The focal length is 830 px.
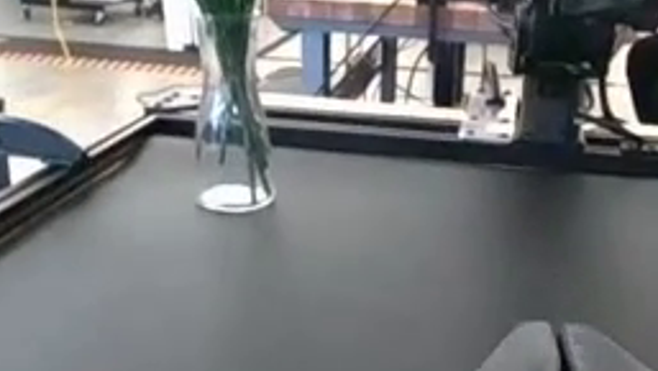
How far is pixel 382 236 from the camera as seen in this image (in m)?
0.599

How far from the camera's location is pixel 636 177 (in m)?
0.704

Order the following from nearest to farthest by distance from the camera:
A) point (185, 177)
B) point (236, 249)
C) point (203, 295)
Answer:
1. point (203, 295)
2. point (236, 249)
3. point (185, 177)

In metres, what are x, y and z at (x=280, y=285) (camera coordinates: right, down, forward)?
(-0.028, 0.062, 0.529)

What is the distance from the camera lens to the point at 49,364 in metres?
0.453

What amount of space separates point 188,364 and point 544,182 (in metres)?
0.371

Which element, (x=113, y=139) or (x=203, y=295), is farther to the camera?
(x=113, y=139)

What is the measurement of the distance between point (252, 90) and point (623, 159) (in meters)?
0.331

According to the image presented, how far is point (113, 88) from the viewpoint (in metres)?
4.347

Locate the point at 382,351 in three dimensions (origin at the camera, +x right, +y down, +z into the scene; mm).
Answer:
(30, 91, 451)

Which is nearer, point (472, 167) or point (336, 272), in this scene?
point (336, 272)

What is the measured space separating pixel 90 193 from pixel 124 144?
0.306ft

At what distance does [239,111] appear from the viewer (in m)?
0.628

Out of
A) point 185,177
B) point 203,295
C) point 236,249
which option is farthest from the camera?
point 185,177

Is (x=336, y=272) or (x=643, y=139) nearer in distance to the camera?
(x=336, y=272)

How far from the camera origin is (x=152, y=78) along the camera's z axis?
4.524 meters

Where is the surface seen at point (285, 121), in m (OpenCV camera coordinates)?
(-0.037, -0.060, 0.808)

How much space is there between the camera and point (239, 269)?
55.4 centimetres

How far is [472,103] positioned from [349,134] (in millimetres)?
146

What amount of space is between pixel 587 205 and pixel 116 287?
35.5 centimetres

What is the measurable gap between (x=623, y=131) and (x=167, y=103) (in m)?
0.443

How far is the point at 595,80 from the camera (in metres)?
0.714

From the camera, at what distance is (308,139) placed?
2.590 ft
